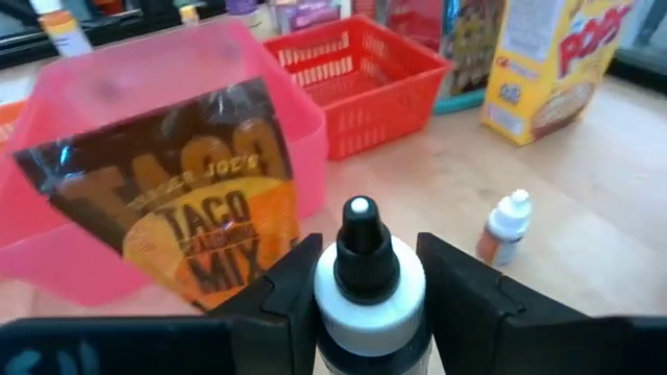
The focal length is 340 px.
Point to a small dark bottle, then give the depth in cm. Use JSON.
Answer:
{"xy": [363, 273], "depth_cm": 7.4}

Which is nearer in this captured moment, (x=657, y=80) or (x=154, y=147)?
(x=154, y=147)

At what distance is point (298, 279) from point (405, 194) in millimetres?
171

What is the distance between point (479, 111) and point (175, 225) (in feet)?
0.87

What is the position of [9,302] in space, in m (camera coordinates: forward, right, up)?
(0.204, -0.200, -0.070)

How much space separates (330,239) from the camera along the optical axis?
0.21 m

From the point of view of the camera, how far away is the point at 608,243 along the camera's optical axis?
0.614ft

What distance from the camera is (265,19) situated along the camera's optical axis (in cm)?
55.4

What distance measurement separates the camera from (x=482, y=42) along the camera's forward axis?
0.27 m

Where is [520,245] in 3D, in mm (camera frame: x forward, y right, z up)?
(193, 107, -33)

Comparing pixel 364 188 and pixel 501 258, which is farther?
pixel 364 188

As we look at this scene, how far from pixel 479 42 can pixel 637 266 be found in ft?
0.63

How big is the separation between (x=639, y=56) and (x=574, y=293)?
25.7cm

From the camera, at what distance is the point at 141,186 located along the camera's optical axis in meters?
0.12

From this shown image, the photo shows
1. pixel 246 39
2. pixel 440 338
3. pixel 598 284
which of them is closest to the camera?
pixel 440 338

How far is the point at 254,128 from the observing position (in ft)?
0.41

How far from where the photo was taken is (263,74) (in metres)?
0.31

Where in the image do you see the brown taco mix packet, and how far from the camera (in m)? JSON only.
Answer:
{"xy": [178, 208], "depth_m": 0.128}

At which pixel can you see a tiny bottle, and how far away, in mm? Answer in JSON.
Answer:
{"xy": [504, 225], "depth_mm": 166}

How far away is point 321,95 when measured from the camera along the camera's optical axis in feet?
1.12
